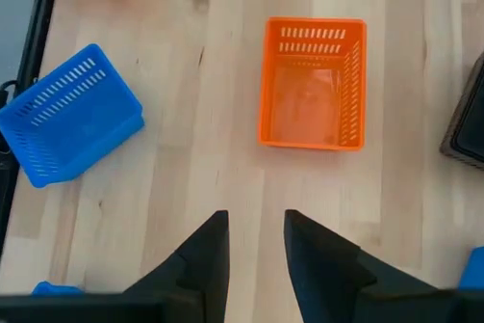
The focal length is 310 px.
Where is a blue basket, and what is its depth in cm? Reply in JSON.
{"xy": [72, 117], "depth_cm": 42.3}
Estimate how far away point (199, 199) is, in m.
0.392
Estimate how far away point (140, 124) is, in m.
0.397
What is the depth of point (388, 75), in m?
0.397
